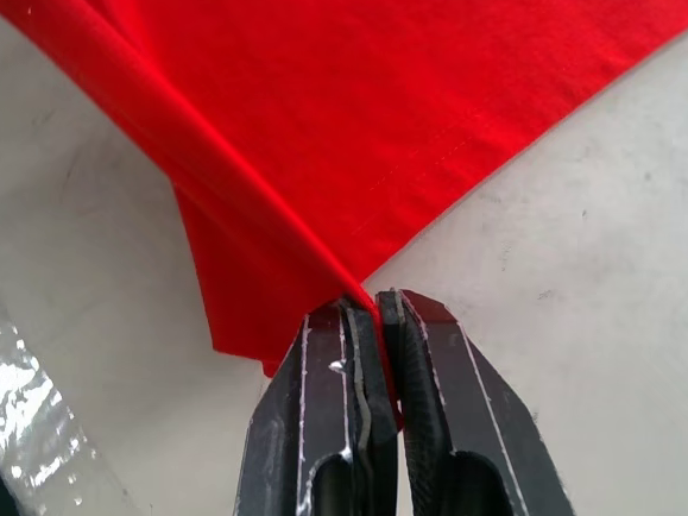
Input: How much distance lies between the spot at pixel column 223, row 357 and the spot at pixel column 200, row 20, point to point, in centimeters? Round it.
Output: 9 centimeters.
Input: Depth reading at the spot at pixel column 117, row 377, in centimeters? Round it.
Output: 12 centimeters.
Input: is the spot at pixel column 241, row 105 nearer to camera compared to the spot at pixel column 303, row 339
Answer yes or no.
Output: No.
